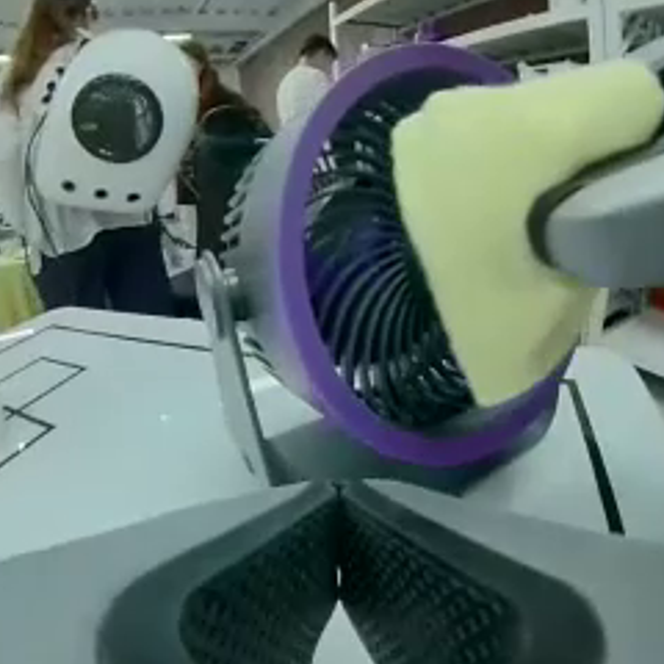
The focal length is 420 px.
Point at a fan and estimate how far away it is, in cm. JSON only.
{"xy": [330, 211], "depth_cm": 15.7}
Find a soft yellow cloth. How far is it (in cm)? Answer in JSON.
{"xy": [480, 153], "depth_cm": 9.6}
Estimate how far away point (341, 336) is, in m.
0.152
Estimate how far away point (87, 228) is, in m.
1.003
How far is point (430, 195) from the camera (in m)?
0.103
